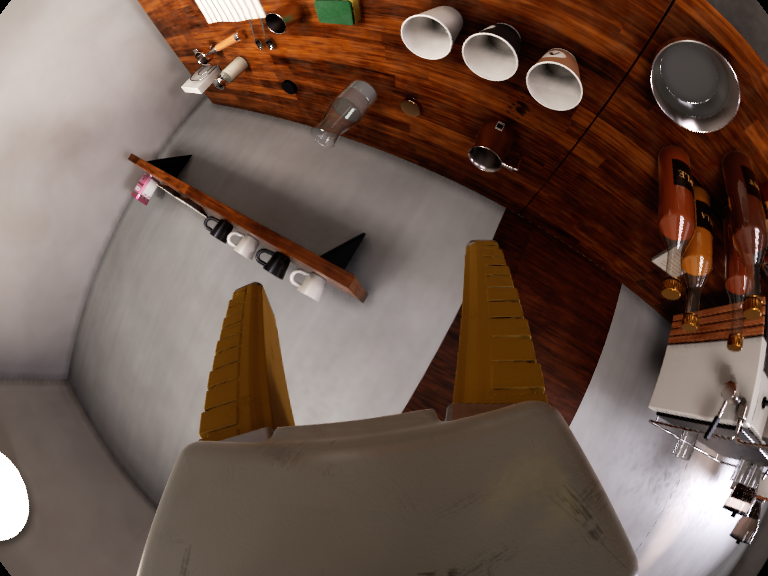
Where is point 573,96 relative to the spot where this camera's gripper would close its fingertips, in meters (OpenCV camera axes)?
(0.317, -0.306, 0.145)

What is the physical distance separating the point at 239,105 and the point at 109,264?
3.306 feet

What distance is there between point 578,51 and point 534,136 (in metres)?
0.251

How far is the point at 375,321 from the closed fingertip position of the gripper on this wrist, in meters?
0.646

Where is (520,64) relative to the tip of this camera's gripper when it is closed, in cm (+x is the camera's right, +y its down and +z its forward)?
(26.5, -41.1, 20.1)

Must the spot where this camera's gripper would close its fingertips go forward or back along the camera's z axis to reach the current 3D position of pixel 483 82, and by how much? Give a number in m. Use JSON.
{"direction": "forward", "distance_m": 0.290}

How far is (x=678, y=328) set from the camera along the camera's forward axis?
50.4 cm

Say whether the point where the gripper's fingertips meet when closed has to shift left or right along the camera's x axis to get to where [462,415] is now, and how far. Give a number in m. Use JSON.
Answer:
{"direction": "right", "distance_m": 0.028}

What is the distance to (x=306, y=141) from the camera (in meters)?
0.949

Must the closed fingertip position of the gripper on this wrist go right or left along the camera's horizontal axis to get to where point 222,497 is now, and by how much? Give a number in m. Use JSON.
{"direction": "left", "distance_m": 0.018}

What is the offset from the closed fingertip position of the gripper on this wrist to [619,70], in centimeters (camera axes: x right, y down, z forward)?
(39.8, -35.4, 8.2)

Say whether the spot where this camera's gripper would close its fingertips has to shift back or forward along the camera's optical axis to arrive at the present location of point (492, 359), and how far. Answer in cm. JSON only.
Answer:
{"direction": "back", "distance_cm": 9.6}

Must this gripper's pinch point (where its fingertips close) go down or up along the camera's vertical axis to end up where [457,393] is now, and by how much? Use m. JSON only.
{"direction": "down", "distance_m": 0.031}

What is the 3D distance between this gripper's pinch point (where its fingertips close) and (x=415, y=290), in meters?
0.655

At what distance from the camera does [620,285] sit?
76.5 cm

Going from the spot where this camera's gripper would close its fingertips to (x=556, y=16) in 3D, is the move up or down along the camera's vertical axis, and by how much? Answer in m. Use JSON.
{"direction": "up", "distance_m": 0.422}

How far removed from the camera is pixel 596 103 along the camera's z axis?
13.42 inches

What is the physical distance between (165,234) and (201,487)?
4.198 feet

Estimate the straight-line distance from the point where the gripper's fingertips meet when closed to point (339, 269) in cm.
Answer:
43.3

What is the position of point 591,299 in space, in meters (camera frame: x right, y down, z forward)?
(0.687, 0.038, 0.767)
